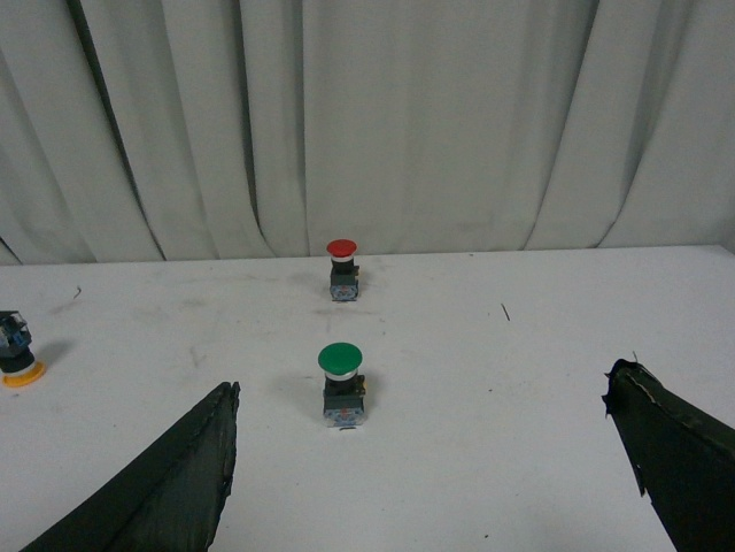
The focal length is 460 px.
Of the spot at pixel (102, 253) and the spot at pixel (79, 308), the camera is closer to the spot at pixel (79, 308).
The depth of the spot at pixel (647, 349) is 508 millimetres.
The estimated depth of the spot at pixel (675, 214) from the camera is 666 millimetres.
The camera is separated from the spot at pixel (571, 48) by 538 millimetres.
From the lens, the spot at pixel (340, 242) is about 585 millimetres away.
